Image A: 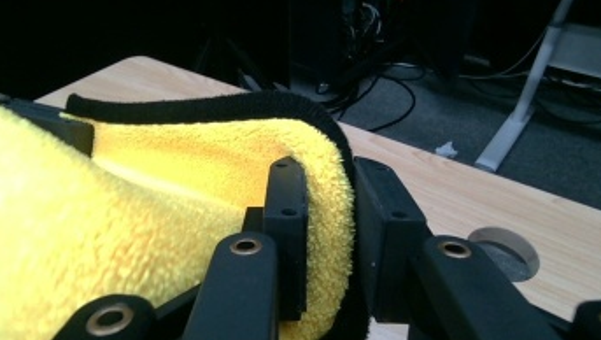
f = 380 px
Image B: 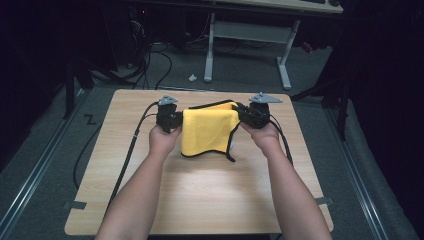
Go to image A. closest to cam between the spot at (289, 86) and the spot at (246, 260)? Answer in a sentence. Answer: Between the spot at (289, 86) and the spot at (246, 260), the one that comes first in depth is the spot at (246, 260).
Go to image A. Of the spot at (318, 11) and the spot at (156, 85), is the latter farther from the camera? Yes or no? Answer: No
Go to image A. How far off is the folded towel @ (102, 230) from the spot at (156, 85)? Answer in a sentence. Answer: distance from the spot at (156, 85) to the folded towel @ (102, 230) is roughly 45.3 cm
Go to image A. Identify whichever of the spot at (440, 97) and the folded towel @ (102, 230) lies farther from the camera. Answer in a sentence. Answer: Of the spot at (440, 97) and the folded towel @ (102, 230), the one sitting further away is the spot at (440, 97).
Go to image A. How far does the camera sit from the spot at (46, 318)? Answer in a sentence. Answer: Seen from the camera, the spot at (46, 318) lies at a depth of 8.1 cm.
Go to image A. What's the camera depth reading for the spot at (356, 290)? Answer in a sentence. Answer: The z-distance from the camera to the spot at (356, 290) is 8.5 cm.
